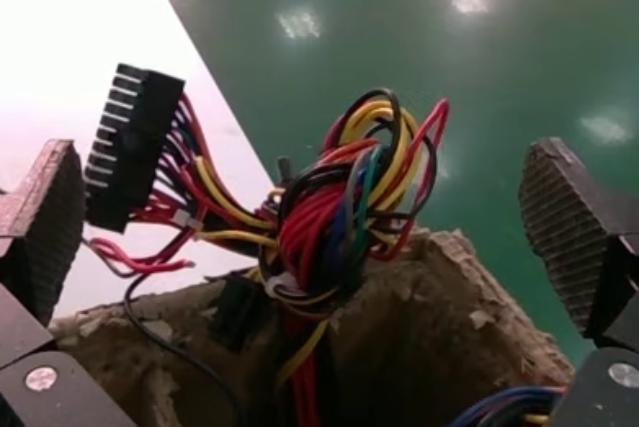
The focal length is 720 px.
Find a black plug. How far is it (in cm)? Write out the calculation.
Position in the image: (133, 143)
Endpoints: (95, 139), (160, 159)
Size in pixels = √((160 − 95)² + (159 − 139)²) = 68 px
Actual size ≈ 2.1 cm
Distance = focal length × actual size ÷ size in pixels = 720 × 2.1 ÷ 68 = 22.2 cm
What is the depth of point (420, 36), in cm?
231.6
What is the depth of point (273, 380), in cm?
22.0
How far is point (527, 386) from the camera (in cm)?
19.0
